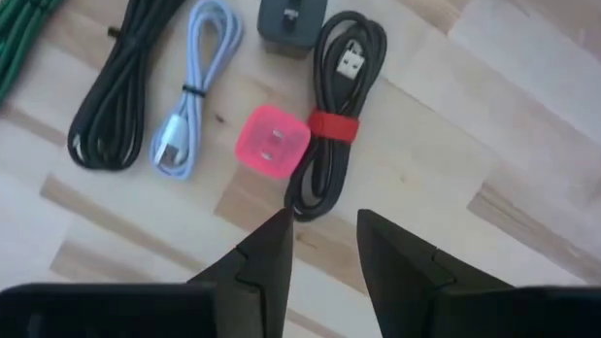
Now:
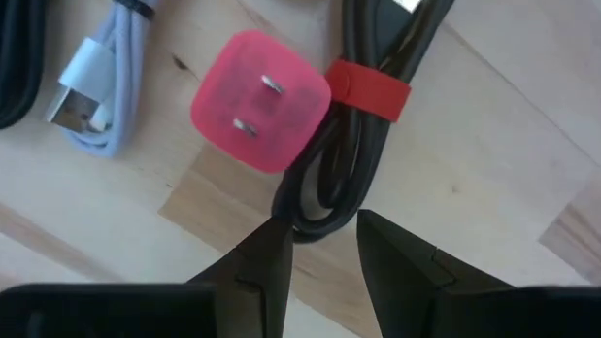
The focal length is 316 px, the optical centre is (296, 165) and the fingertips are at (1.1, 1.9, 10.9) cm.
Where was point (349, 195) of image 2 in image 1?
[330, 189]
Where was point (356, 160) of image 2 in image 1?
[331, 168]
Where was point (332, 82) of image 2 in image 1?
[311, 124]
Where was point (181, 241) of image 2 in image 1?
[226, 229]
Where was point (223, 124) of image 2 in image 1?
[253, 156]
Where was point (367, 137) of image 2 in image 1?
[336, 154]
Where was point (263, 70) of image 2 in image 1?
[273, 127]
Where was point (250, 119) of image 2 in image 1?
[267, 151]
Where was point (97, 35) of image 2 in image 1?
[176, 111]
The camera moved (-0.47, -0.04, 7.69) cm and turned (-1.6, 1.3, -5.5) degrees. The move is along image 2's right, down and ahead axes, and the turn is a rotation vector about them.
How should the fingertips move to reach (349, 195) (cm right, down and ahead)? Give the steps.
In image 1: (330, 189)
Lens distortion: small
With the camera's turn undone = (330, 189) rotated by (1.6, -1.3, 5.5) degrees = (321, 183)
Disparity in x = 321 − 349 = -28 px
Pixels from centre = 321 − 296 = 25 px
Depth = (focal length × move right − pixels from centre × move ahead) ÷ disparity = (316 × (-0.47) − 25 × 7.69) ÷ (-28) = (-148.52 − 192.25) ÷ (-28) = -340.77 ÷ (-28) = 12.2 cm
Right of the camera = (x − centre x) × depth ÷ focal length = (349 − 296) × 12.2 ÷ 316 = 2.0 cm
Down from the camera = (y − centre y) × depth ÷ focal length = (195 − 165) × 12.2 ÷ 316 = 1.2 cm
Offset = (right, down, depth) − fingertips = (2.0, 1.2, 12.2) − (1.1, 1.9, 10.9) = (0.9, -0.7, 1.3) cm
Between the fingers? maybe
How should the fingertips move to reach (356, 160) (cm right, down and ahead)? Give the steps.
In image 1: (331, 168)
Lens distortion: small
With the camera's turn undone = (331, 168) rotated by (1.6, -1.3, 5.5) degrees = (324, 162)
Disparity in x = 324 − 356 = -32 px
Pixels from centre = 324 − 296 = 28 px
Depth = (focal length × move right − pixels from centre × move ahead) ÷ disparity = (316 × (-0.47) − 28 × 7.69) ÷ (-32) = (-148.52 − 215.32) ÷ (-32) = -363.84 ÷ (-32) = 11.4 cm
Right of the camera = (x − centre x) × depth ÷ focal length = (356 − 296) × 11.4 ÷ 316 = 2.2 cm
Down from the camera = (y − centre y) × depth ÷ focal length = (160 − 165) × 11.4 ÷ 316 = -0.2 cm
Offset = (right, down, depth) − fingertips = (2.2, -0.2, 11.4) − (1.1, 1.9, 10.9) = (1.1, -2.1, 0.5) cm
Between the fingers? maybe
